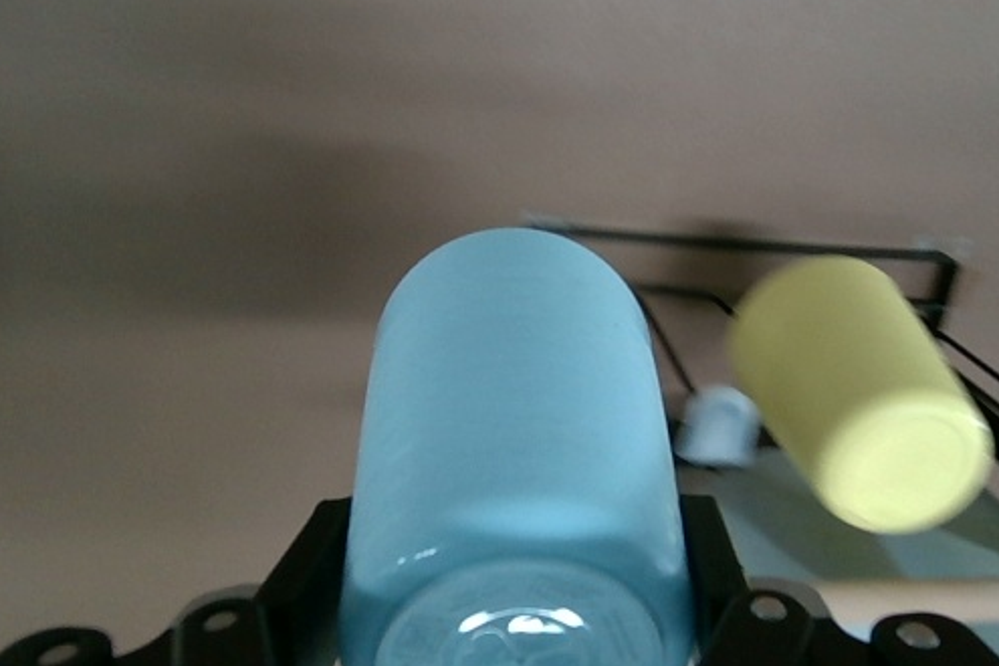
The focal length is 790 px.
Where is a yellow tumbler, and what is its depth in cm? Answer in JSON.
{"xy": [862, 394], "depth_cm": 25.2}
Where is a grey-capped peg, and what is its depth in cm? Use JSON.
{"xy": [715, 428], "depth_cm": 29.3}
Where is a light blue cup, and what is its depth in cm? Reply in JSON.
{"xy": [517, 467], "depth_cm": 12.4}
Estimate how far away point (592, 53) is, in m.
0.353
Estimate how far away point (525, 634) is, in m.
0.116
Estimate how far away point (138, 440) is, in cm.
38.1
